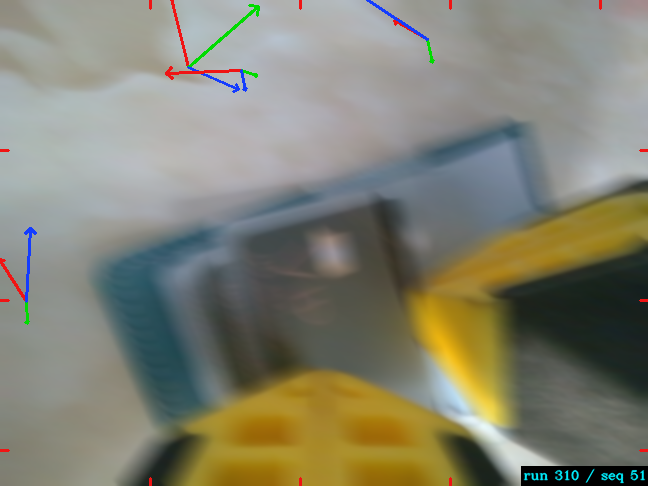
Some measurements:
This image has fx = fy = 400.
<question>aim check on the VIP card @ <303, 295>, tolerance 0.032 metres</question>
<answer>yes</answer>
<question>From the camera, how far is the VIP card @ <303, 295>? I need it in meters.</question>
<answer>0.10</answer>
